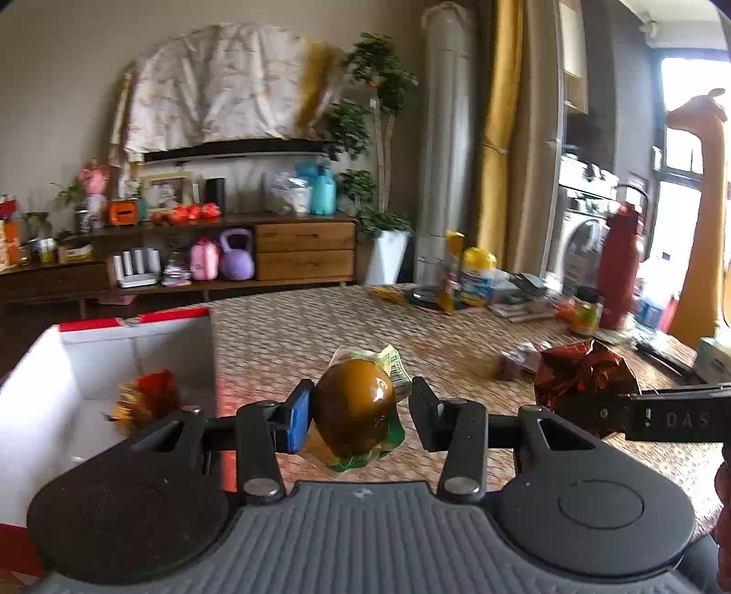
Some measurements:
- the counter near (292, 329) camera distance: 0.5 metres
- farther item, point (162, 314) vs point (179, 233): point (179, 233)
- sensor-to-point (347, 68) distance: 1.5 metres
